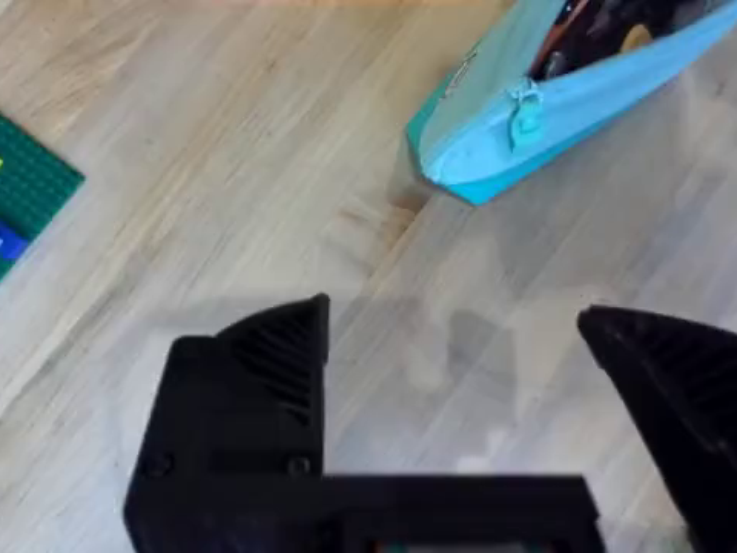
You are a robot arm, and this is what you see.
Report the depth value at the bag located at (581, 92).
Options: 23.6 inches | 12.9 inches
12.9 inches
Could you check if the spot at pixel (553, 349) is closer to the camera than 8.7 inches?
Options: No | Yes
No
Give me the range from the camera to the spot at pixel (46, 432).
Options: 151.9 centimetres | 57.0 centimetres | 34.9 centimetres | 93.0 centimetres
34.9 centimetres
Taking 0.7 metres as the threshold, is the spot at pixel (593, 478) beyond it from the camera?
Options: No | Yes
No
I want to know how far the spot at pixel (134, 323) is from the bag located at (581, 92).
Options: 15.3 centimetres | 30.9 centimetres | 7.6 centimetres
30.9 centimetres
